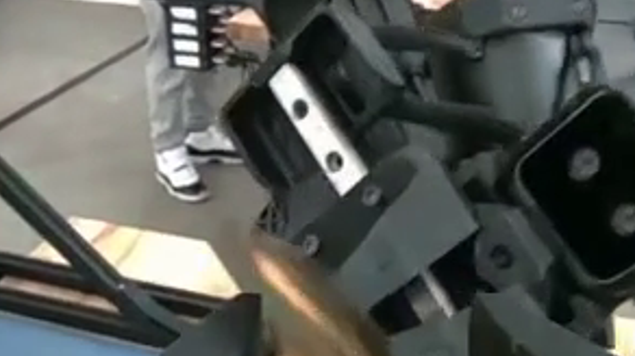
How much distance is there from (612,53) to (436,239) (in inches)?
161.33

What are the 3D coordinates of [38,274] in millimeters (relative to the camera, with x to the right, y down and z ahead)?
(-315, 109, 791)

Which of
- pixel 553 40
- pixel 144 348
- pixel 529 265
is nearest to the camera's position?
pixel 529 265

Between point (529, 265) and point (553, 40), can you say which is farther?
point (553, 40)

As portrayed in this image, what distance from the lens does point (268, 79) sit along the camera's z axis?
8.71 inches

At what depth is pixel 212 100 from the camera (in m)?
2.769

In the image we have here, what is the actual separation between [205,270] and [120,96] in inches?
109.91

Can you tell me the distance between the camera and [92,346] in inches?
27.99

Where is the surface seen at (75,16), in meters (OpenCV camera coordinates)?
(-1.568, -1.043, 4.610)

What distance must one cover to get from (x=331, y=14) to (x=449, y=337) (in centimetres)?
9.7

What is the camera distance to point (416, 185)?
0.180 m

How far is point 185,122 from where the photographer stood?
2.607m

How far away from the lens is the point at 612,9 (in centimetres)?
443.4

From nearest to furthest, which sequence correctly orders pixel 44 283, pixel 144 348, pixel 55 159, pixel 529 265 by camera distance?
pixel 529 265
pixel 144 348
pixel 44 283
pixel 55 159

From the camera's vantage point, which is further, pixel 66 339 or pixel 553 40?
pixel 66 339

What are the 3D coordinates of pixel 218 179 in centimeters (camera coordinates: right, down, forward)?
(-37.6, 0.6, 269.1)

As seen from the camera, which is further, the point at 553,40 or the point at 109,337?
the point at 109,337

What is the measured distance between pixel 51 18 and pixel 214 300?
4.341 m

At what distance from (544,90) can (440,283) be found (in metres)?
0.098

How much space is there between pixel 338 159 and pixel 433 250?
51 mm

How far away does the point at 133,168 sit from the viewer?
2794 millimetres

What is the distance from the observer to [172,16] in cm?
182.8

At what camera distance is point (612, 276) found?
0.186 m
